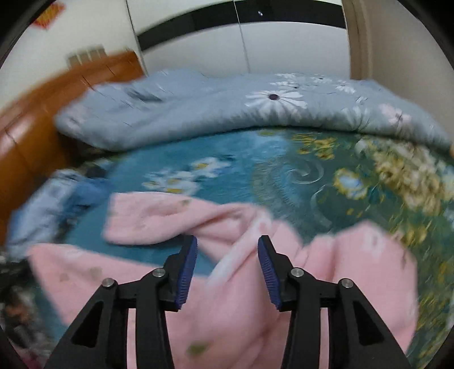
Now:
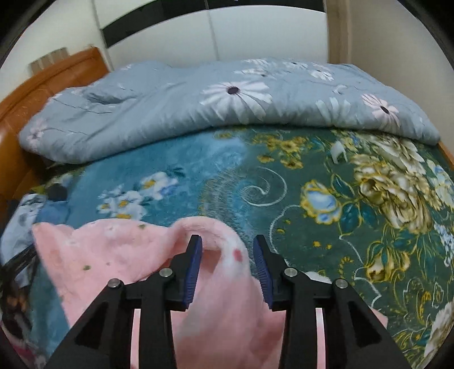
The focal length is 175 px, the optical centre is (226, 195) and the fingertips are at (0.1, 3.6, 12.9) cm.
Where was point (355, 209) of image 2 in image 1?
[377, 190]
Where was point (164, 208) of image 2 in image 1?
[218, 183]
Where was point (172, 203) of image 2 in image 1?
[226, 179]
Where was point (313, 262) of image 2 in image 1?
[348, 224]
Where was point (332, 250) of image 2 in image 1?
[361, 217]
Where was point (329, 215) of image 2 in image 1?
[357, 193]
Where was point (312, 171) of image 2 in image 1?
[341, 162]
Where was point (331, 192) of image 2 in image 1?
[357, 177]
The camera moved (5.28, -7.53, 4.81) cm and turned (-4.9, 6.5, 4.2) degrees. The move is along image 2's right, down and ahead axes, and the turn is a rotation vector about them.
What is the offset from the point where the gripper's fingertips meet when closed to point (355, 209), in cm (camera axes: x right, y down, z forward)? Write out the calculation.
In image 1: (377, 190)
Lens distortion: too large to triangulate
Depth ≈ 22.8 cm
Right of the camera ≈ 21.3 cm
Down from the camera ≈ 2.2 cm
Offset = (right, down, depth) - fingertips = (21.3, 2.2, 22.8) - (0.1, 3.6, 12.9) = (21.2, -1.4, 9.9) cm
Is that point where the fingertips would close? no
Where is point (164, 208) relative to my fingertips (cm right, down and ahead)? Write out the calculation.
In image 1: (218, 183)
Lens distortion: small
With the camera's turn undone = (218, 183) rotated by (4.9, -6.5, -4.2) degrees = (196, 169)
Parallax in y = 169 - 208 = -39 px
Pixels from centre = 169 - 195 = -26 px
Depth = (focal length · move down - pixels from centre · move ahead) / parallax = (175 · (-7.53) - (-26) · 4.81) / (-39) = (-1317.75 - (-125.06)) / (-39) = -1192.69 / (-39) = 30.6 cm
Right of the camera ≈ -11.4 cm
Down from the camera ≈ 2.4 cm
Offset = (right, down, depth) - fingertips = (-11.4, 2.4, 30.6) - (0.1, 3.6, 12.9) = (-11.5, -1.2, 17.7) cm
Is that point where the fingertips would close? no
